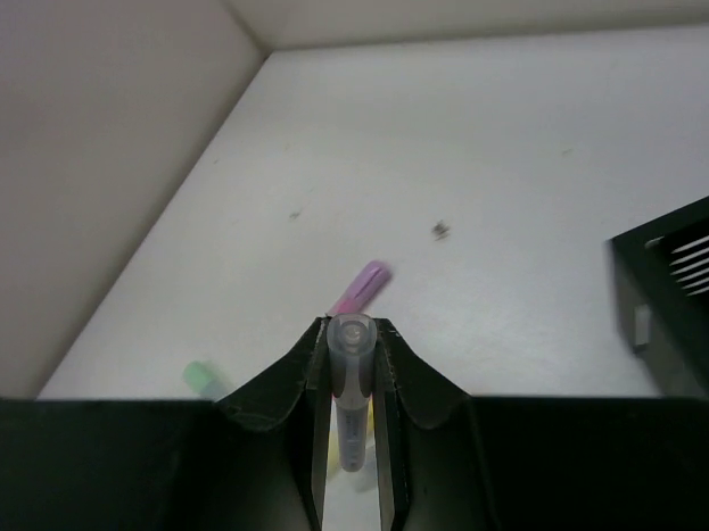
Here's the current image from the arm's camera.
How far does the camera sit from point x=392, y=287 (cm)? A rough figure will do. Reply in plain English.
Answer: I'd estimate 43 centimetres.
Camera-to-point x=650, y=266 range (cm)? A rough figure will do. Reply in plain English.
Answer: Its depth is about 21 centimetres.
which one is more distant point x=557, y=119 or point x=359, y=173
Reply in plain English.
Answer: My answer is point x=359, y=173.
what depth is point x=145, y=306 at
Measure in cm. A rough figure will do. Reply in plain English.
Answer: The camera is 62 centimetres from point x=145, y=306.
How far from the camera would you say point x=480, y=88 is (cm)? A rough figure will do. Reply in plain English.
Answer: 50 centimetres.
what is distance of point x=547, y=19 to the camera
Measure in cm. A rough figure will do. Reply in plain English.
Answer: It's about 47 centimetres away.
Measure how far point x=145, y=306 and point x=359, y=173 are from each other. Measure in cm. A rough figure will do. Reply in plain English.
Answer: Estimated: 35 centimetres.
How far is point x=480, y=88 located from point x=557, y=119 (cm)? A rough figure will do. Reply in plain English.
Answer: Just about 11 centimetres.
